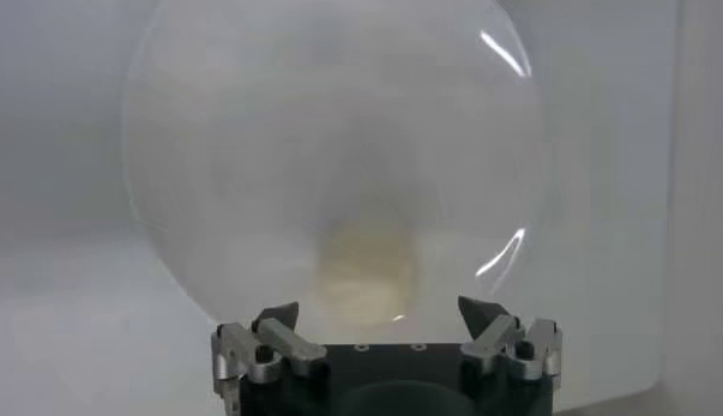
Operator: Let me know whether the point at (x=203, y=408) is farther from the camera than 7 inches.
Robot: Yes.
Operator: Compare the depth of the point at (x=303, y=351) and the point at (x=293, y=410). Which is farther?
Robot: The point at (x=303, y=351).
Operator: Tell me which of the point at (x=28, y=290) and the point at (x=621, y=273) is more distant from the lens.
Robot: The point at (x=621, y=273).
